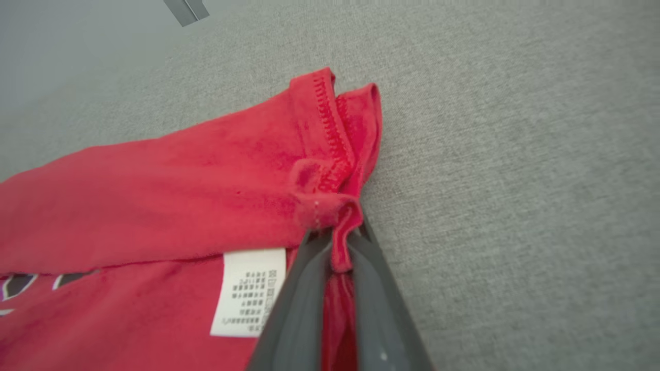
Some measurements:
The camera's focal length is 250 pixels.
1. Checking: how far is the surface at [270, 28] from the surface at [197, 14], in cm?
approx. 51.8 centimetres
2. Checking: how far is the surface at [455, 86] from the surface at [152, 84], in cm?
approx. 22.6 centimetres
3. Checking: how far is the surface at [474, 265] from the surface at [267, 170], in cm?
approx. 8.8 centimetres
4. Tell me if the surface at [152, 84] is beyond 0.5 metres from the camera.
no
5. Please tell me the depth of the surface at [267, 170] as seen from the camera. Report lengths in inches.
approx. 4.5 inches
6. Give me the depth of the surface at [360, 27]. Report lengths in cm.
approx. 16.5 centimetres
